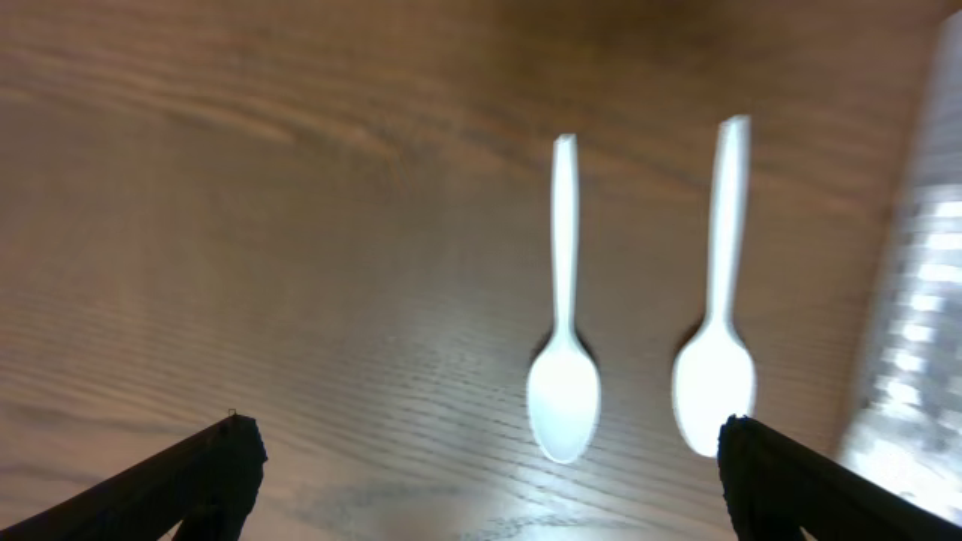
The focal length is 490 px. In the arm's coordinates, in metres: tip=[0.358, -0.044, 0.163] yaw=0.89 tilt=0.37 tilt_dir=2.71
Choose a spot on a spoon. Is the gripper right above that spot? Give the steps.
Spoon: at (562, 377)
Where the gripper would land: (511, 303)
Error right in the picture ≈ 0.029 m
Error up in the picture ≈ -0.039 m
Picture right, in the arm's axes = (cos(yaw), sin(yaw)) = (cos(0.89), sin(0.89)) = (0.629, 0.777)
Picture up, in the arm's axes = (-sin(yaw), cos(yaw)) = (-0.777, 0.629)
Move = error right × picture right + error up × picture up = 0.029 × (0.629, 0.777) + (-0.039) × (-0.777, 0.629) = (0.049, -0.002) m
Target = tip + move = (0.358, -0.044) + (0.049, -0.002) = (0.407, -0.046) m
Distance to move = √(0.049² + (-0.002)²) = 0.049 m
Lined up (within 0.02 m)? 0.049 ≥ 0.02, so no
